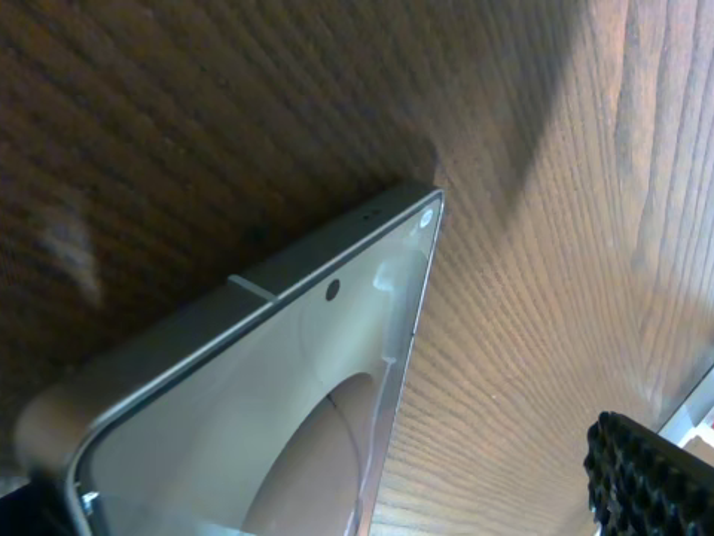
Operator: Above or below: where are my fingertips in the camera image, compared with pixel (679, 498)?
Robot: Above
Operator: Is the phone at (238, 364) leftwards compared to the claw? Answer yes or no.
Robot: Yes
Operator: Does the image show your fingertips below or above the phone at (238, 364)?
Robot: Below
